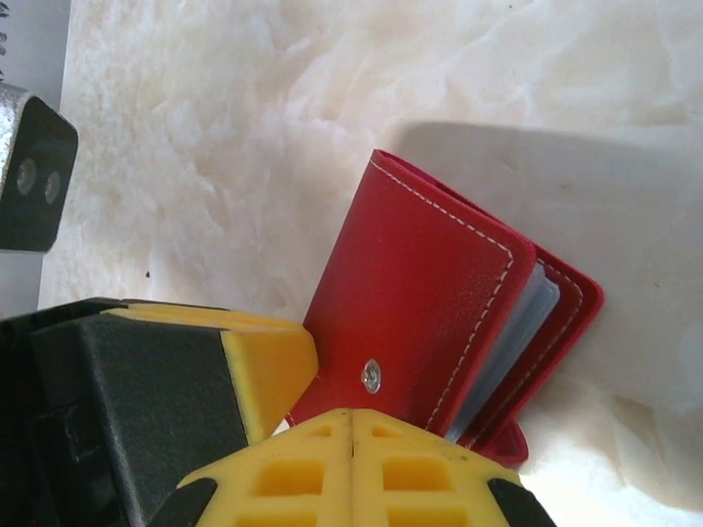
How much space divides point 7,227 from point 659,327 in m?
0.169

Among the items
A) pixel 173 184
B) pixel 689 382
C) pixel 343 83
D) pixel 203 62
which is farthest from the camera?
pixel 173 184

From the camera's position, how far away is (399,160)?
127 mm

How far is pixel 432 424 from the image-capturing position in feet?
0.319

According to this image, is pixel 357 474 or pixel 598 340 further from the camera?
pixel 598 340

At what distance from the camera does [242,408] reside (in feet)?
0.385

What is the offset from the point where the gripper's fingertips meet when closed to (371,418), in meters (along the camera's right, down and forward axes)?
(0.003, -0.006, -0.009)

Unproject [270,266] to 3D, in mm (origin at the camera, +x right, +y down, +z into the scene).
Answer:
(-36, -1, 191)

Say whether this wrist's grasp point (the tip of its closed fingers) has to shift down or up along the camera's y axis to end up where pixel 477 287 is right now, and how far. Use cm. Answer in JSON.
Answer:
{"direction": "up", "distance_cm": 3.1}

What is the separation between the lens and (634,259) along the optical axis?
10.1 cm

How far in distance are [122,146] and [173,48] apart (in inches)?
3.42

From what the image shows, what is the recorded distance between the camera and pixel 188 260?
240 millimetres

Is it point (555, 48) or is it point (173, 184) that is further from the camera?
point (173, 184)

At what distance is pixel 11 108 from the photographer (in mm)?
110

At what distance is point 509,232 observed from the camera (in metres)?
0.083

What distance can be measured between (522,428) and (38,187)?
15.8cm

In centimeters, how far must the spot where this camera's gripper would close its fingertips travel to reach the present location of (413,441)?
2.2

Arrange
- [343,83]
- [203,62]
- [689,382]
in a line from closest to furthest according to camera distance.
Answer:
[689,382] < [343,83] < [203,62]

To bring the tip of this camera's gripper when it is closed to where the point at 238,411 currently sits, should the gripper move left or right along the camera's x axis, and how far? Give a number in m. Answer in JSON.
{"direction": "left", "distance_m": 0.031}

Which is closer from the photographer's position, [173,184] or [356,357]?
[356,357]

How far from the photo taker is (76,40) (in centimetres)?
38.1

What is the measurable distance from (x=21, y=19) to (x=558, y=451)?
0.562m

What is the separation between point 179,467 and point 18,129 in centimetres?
9.8

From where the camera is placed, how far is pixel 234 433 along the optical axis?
11.6 centimetres

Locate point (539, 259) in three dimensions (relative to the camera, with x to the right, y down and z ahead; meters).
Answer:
(0.047, -0.002, 0.108)

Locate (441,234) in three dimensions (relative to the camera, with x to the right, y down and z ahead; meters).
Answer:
(0.020, -0.008, 0.099)
